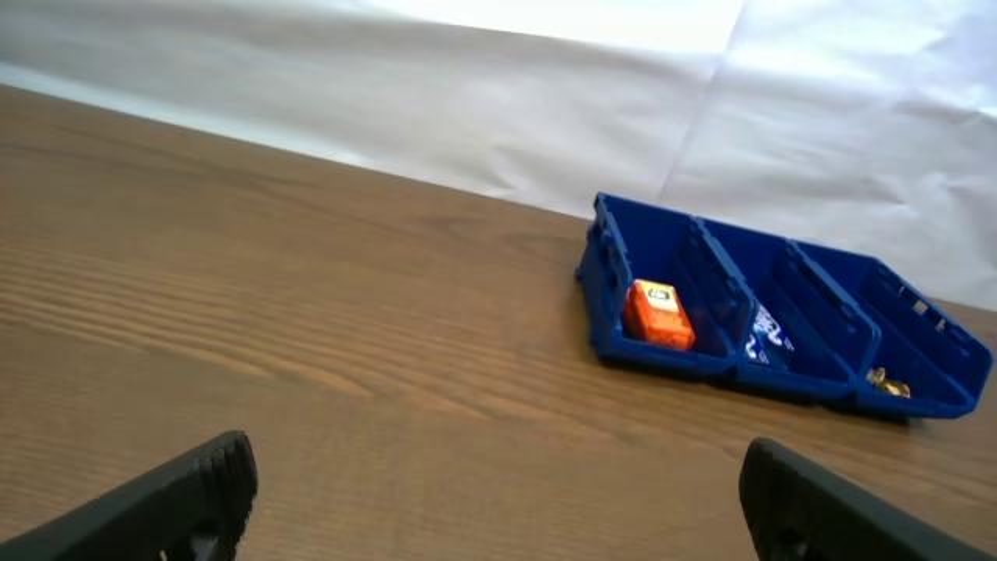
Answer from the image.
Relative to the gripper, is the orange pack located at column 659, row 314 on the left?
no
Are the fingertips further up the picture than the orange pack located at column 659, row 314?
no
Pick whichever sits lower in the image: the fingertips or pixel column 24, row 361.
the fingertips
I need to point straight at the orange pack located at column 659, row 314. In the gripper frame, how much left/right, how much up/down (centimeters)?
11.5 to the right; 12.2 down
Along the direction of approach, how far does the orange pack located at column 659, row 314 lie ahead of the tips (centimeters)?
27.5
